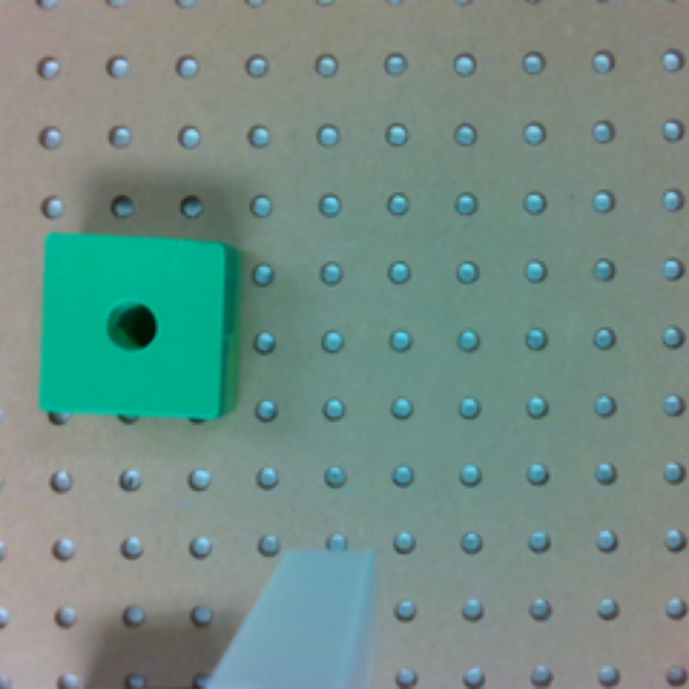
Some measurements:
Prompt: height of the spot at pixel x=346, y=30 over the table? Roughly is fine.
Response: ~0.00 m

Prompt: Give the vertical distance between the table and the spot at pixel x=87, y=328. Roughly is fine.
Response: ~0.03 m

